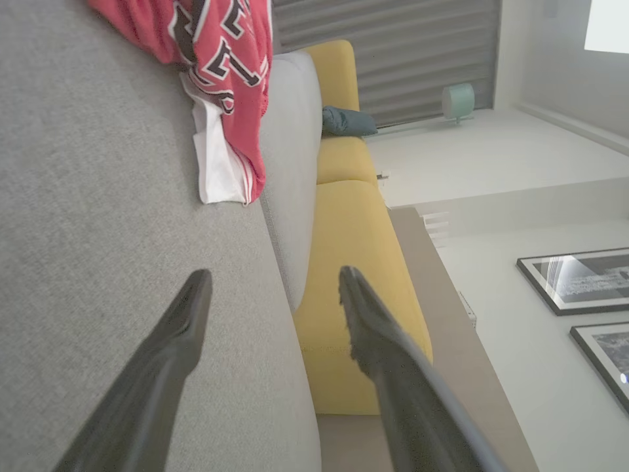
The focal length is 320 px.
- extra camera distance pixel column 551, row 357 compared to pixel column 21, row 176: 1.26 meters
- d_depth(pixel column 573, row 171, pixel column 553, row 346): 0.74 meters
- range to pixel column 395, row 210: 2.07 meters
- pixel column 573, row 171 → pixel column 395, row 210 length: 1.14 meters
